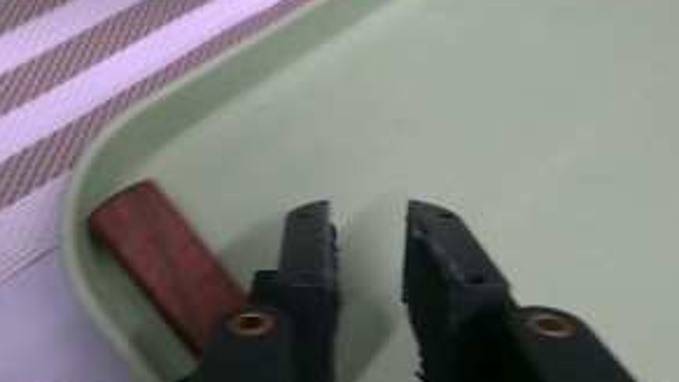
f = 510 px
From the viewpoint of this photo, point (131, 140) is 0.116 m away.
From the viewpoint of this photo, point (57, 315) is 0.104 m away.
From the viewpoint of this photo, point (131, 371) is 0.101 m away.
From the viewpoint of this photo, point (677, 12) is 0.187 m away.
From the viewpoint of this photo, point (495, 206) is 0.136 m away.
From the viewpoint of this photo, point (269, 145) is 0.131 m away.
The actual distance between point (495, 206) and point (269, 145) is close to 0.062 m.
